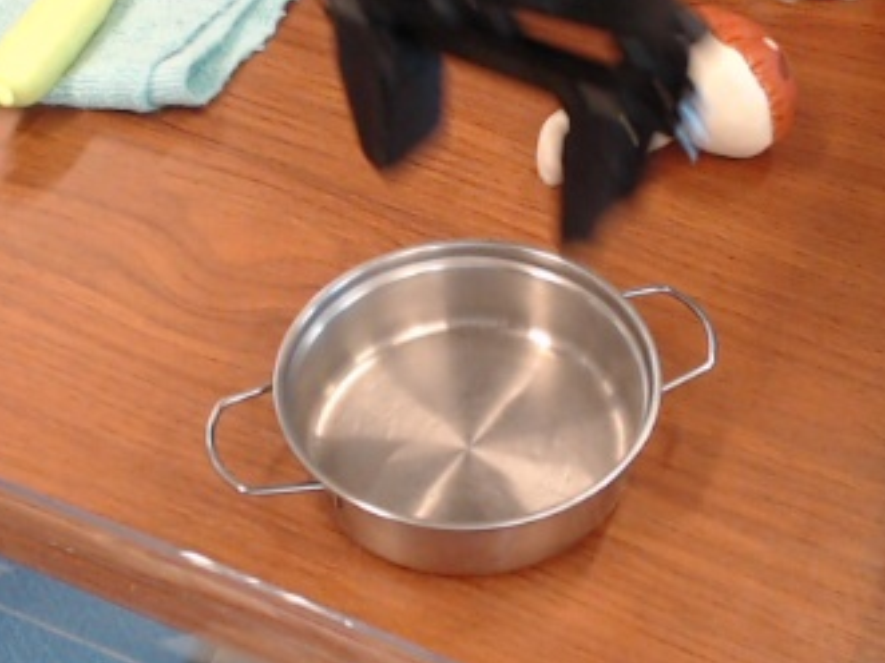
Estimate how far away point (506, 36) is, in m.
0.378
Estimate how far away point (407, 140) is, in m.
0.416
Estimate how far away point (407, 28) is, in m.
0.389
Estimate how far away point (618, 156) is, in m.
0.365
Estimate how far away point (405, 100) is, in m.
0.406
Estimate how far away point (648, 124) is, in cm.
36.6
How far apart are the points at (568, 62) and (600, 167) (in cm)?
2.5
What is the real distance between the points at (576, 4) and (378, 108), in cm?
6.6
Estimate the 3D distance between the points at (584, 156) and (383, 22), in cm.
5.8
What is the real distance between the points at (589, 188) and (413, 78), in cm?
6.0
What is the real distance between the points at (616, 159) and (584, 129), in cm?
1.0
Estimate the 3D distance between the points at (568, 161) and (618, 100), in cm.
2.3
